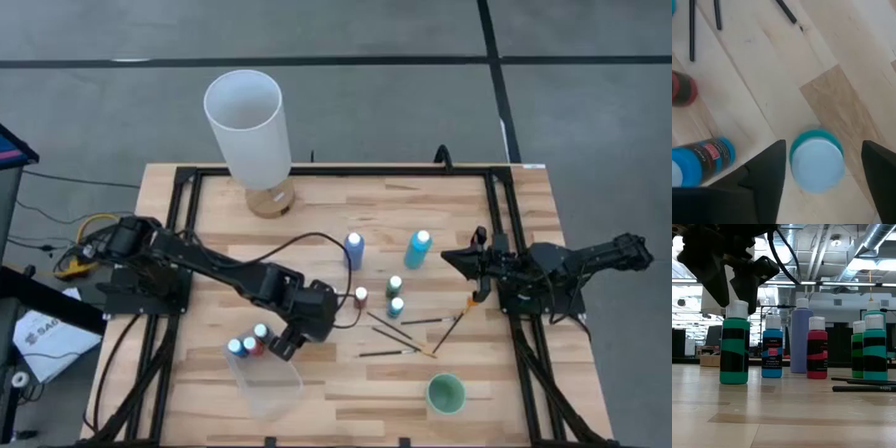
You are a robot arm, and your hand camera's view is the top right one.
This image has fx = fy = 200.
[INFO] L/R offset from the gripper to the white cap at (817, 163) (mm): left by 7
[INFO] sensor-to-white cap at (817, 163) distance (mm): 99
